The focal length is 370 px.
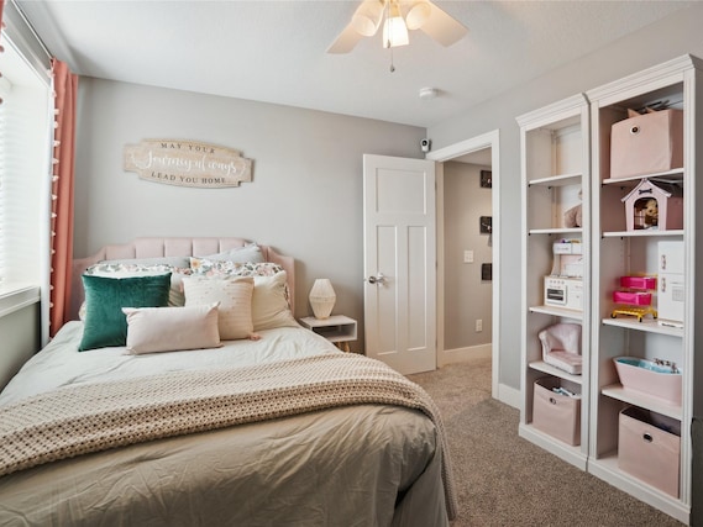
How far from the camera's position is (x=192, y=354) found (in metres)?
1.81

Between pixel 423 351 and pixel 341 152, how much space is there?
2.08m

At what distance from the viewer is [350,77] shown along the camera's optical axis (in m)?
2.72

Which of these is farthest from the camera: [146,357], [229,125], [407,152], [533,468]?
[407,152]

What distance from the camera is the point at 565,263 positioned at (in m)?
2.49

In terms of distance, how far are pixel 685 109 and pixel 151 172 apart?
10.6ft

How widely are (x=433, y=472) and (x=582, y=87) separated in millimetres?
2558

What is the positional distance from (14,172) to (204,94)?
4.60 feet

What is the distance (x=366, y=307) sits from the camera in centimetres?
348

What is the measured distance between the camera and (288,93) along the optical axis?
3.01 m

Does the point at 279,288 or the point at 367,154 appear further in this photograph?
the point at 367,154

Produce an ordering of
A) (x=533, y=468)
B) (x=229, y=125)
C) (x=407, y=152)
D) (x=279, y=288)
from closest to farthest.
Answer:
(x=533, y=468), (x=279, y=288), (x=229, y=125), (x=407, y=152)

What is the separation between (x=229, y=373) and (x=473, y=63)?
2.45 metres

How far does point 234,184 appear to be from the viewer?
3.10 m

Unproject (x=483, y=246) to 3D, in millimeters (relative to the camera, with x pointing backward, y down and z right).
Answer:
(-4277, -198, 1514)

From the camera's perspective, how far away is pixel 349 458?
1.10 meters

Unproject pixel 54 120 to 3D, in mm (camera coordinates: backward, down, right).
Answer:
(-2309, -879, -1817)

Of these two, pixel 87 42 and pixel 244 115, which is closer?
pixel 87 42

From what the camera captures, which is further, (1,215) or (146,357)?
(1,215)

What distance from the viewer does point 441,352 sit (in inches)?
154

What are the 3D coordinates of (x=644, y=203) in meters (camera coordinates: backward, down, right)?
(-2.00, -0.32, 1.57)

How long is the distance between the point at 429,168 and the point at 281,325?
2.22m

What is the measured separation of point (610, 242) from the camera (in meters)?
2.06
